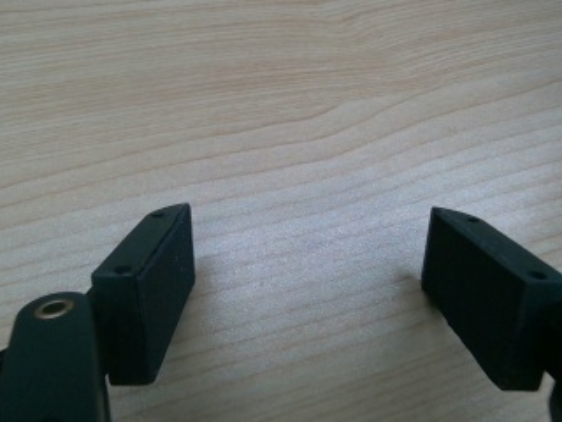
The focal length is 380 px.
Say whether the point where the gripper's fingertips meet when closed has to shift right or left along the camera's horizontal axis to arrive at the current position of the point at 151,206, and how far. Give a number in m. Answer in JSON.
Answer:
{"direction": "left", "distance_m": 0.048}

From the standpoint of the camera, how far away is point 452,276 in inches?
3.27

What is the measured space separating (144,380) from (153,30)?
145mm

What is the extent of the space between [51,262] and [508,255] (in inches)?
4.55

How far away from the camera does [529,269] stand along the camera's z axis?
0.066 meters

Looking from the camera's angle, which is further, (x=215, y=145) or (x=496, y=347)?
(x=215, y=145)

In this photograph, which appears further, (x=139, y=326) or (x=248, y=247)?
(x=248, y=247)

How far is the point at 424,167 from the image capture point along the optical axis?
0.129 m

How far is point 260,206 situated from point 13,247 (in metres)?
0.075

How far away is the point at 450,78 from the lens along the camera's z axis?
0.493 ft

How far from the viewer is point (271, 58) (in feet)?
0.503

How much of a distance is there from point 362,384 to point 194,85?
117 mm

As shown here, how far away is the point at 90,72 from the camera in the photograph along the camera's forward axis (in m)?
0.147

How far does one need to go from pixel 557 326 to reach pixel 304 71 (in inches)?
4.71

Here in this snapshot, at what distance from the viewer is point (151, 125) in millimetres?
135

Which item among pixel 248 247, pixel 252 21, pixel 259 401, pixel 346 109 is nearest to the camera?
pixel 259 401

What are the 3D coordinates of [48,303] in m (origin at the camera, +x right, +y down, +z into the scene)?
(-0.040, 0.016, 0.064)

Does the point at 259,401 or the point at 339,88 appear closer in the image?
the point at 259,401

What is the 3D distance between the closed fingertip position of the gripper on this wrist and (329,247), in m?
0.008

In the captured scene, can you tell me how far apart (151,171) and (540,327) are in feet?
0.363

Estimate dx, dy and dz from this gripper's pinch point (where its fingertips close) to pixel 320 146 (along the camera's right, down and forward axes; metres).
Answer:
(0.007, -0.030, 0.018)

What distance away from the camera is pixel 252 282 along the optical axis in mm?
108

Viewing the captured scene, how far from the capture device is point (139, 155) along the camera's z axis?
128 mm

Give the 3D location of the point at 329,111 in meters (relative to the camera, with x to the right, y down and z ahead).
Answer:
(0.018, -0.036, 0.140)

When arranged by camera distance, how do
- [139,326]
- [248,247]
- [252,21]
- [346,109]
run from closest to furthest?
[139,326] < [248,247] < [346,109] < [252,21]

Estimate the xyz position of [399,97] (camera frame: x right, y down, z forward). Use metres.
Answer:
(0.045, -0.043, 0.145)

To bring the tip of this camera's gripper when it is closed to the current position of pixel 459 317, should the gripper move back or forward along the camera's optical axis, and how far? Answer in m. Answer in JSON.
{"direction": "back", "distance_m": 0.033}
